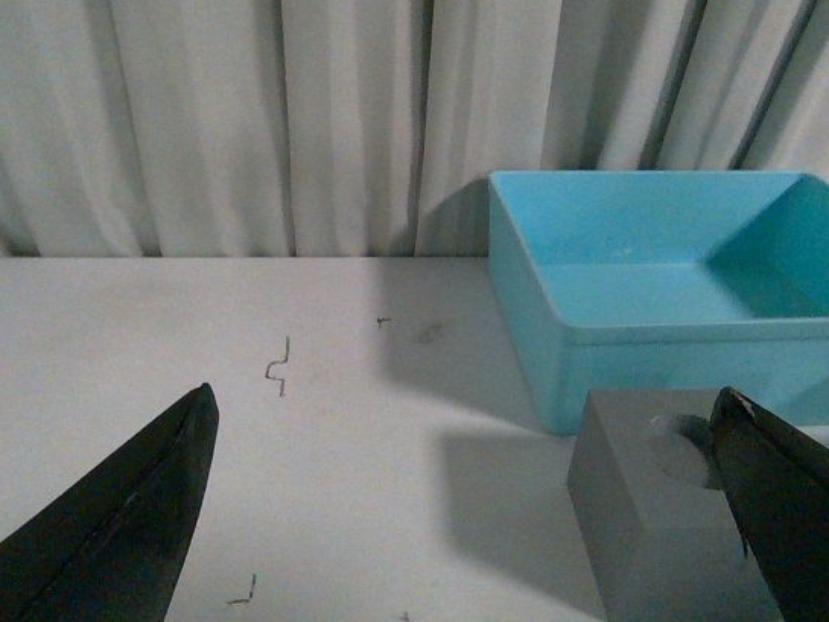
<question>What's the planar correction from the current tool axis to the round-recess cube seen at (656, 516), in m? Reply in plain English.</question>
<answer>Needs 0.109 meters to the right and 0.164 meters down to point at the round-recess cube seen at (656, 516).</answer>
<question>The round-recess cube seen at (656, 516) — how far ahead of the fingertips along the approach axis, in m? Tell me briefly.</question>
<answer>0.102 meters.</answer>
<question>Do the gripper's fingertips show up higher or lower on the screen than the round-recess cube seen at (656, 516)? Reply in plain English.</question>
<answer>The gripper's fingertips are higher in the picture.</answer>
